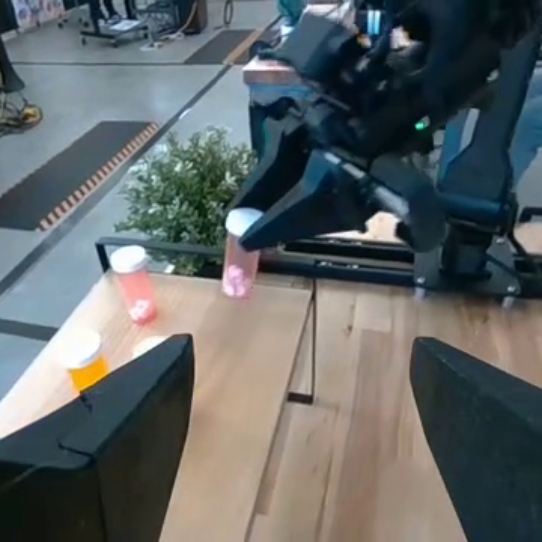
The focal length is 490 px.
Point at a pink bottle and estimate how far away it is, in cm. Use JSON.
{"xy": [130, 258], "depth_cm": 37.6}
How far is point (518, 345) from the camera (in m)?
0.557
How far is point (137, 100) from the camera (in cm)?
393.9
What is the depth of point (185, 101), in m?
3.836
